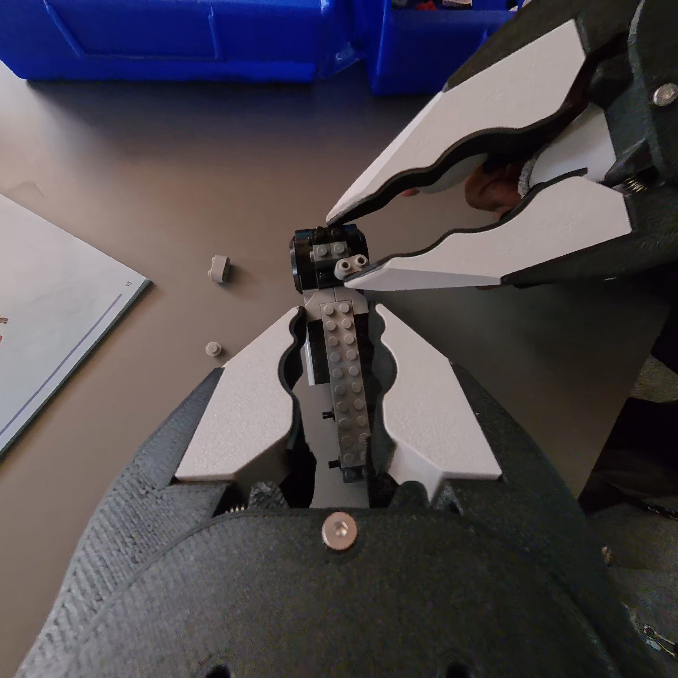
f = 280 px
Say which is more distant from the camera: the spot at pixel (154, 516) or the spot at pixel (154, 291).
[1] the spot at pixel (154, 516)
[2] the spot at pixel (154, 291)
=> [2] the spot at pixel (154, 291)
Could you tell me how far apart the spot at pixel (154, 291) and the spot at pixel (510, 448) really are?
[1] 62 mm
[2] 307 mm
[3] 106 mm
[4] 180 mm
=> [4] 180 mm
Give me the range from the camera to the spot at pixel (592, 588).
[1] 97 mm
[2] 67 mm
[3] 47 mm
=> [3] 47 mm
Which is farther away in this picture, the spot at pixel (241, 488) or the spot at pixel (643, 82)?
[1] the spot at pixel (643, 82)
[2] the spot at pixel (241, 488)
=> [1] the spot at pixel (643, 82)
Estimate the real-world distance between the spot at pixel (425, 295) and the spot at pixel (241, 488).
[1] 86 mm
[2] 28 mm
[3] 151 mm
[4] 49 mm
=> [3] 151 mm
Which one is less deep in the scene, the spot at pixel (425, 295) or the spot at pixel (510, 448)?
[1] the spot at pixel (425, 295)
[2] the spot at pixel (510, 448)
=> [2] the spot at pixel (510, 448)
